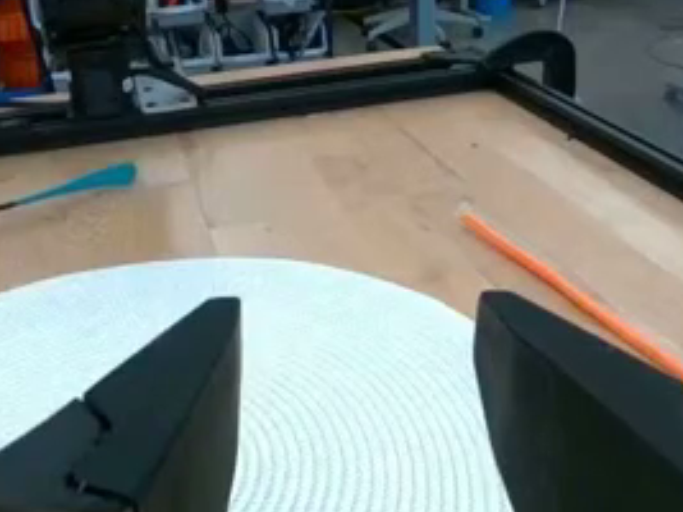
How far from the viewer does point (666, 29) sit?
4.212 m

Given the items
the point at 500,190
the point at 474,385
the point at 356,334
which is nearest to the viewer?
the point at 474,385

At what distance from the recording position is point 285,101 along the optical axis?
0.746 metres

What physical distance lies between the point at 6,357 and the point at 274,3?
1.950 metres

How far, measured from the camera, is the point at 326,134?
2.301 ft

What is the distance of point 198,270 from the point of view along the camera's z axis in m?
0.492

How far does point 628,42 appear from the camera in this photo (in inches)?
159.57

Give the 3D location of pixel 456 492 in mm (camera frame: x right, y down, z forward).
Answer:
(43, 89, 328)

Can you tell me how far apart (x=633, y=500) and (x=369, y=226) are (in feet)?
1.543

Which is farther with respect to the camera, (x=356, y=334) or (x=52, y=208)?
(x=52, y=208)

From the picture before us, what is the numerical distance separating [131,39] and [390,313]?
1.269 feet

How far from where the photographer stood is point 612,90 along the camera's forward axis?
338.8 centimetres

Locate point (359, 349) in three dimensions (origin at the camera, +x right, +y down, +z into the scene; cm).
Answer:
(0.8, 4.5, 41.3)

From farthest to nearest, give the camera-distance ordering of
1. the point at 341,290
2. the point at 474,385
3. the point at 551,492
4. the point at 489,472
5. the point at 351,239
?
the point at 351,239 → the point at 341,290 → the point at 474,385 → the point at 489,472 → the point at 551,492

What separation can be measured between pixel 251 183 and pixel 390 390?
0.273 meters

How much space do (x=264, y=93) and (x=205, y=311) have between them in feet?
2.232

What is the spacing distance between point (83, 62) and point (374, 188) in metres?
0.283

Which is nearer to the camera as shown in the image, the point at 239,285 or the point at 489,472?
the point at 489,472

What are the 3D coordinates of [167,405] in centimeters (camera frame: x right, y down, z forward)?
(-1.5, 1.3, 7.2)

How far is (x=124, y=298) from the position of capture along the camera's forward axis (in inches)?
18.40

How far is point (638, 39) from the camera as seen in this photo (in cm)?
409.3

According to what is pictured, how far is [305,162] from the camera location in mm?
648
